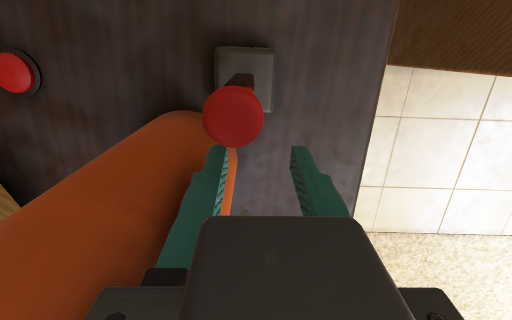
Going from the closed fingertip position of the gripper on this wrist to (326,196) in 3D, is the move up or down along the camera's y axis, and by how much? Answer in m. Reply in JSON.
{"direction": "down", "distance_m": 0.018}

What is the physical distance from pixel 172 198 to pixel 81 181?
1.64 inches

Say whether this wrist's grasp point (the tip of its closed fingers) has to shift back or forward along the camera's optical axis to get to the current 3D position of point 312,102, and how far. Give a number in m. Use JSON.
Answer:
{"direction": "forward", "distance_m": 0.095}

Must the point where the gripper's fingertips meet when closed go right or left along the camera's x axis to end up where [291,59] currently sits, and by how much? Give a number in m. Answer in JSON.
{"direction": "right", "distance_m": 0.032}

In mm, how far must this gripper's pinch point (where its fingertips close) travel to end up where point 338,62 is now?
144

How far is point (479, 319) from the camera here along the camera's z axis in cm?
166.7

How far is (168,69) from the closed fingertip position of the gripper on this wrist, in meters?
0.147

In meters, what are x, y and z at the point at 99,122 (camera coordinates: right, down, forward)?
(-0.164, -0.039, 0.270)

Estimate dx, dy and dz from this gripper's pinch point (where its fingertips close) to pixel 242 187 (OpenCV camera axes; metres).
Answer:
(-0.018, 0.034, 0.132)

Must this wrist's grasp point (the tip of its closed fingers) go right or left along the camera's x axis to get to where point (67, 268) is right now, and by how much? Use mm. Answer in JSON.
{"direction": "left", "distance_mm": 65}

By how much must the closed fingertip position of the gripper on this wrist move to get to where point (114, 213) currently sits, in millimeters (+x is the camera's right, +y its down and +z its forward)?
(-58, 23, -67)

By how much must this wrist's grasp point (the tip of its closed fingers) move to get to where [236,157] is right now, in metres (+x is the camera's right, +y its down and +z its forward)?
(-0.023, -0.001, 0.109)

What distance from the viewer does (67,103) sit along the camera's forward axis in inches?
10.32

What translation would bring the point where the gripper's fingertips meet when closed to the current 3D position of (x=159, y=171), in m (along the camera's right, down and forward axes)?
(-0.055, 0.008, -0.028)

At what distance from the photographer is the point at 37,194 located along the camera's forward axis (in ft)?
0.993

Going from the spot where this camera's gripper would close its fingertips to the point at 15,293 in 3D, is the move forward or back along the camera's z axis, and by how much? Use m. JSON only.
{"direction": "back", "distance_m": 0.089}

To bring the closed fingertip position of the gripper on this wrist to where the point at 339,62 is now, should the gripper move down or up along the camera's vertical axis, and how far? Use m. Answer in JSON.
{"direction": "up", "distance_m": 0.092}

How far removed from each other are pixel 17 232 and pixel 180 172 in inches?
2.88

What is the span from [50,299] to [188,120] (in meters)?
0.173

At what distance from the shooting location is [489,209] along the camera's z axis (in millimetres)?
1358
